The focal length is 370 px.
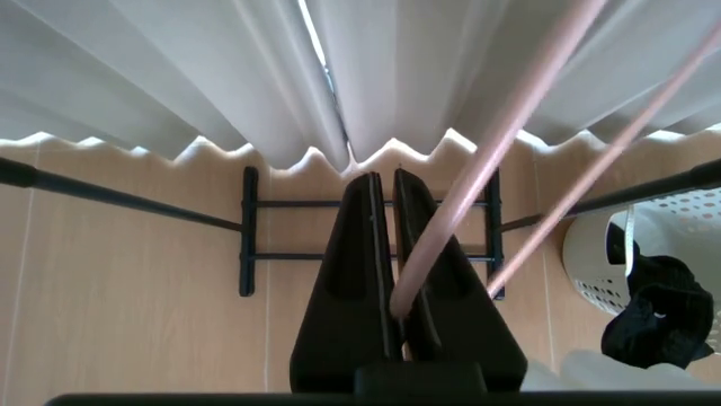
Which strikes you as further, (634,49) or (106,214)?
(106,214)

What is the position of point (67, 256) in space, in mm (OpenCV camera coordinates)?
(-947, 175, 1192)

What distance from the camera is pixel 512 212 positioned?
1096mm

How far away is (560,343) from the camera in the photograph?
1.01m

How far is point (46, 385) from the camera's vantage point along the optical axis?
1.11 m

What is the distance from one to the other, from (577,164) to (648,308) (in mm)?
545

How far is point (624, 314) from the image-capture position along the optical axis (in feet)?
2.25

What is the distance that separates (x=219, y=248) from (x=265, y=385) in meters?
0.43

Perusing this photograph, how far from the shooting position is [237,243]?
1.17m

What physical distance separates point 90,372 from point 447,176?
49.09 inches

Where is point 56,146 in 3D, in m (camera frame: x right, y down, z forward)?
(-1.044, -0.198, 1.269)

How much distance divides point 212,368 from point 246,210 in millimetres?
483

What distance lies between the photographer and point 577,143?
3.695 feet

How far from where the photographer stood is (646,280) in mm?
690

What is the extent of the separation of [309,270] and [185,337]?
0.43 meters

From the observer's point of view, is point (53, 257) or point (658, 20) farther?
point (53, 257)

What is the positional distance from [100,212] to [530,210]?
4.504 feet

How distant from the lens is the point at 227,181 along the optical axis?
1.22 meters

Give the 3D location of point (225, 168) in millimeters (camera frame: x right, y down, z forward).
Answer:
(-438, -115, 1227)

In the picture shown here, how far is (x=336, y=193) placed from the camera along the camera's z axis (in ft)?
3.85

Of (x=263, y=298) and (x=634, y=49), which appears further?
(x=263, y=298)
